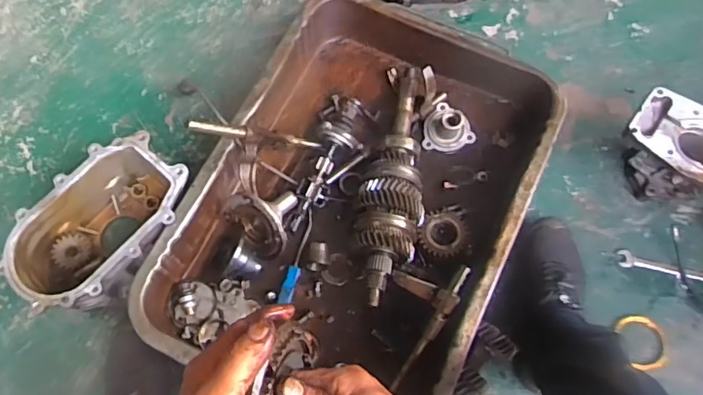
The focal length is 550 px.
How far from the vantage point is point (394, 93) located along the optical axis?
952mm

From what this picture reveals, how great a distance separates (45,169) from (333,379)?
0.741m

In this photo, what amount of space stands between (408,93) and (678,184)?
0.421 meters

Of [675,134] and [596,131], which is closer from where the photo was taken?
[675,134]

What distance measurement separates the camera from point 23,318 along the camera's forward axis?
2.606 feet

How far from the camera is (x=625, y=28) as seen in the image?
1.053 metres

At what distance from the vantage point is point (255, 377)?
333mm

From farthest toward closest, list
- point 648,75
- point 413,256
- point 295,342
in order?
point 648,75 → point 413,256 → point 295,342

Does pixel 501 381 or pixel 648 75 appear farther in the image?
pixel 648 75

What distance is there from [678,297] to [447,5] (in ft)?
2.036

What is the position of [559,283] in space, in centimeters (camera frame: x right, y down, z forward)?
(28.4, 11.9, 78.7)

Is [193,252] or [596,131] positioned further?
[596,131]

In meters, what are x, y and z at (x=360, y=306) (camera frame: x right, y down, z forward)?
(0.012, 0.165, 0.835)

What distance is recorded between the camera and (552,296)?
76.4 centimetres

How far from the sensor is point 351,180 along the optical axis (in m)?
0.878

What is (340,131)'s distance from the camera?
881mm

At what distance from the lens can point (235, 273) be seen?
2.639 feet

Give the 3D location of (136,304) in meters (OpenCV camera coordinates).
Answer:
(-0.289, 0.144, 0.712)

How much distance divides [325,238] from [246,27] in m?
0.421

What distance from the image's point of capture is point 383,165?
0.852m

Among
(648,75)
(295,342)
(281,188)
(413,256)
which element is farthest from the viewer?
(648,75)

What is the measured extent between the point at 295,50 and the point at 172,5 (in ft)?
0.949

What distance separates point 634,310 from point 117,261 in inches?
29.65
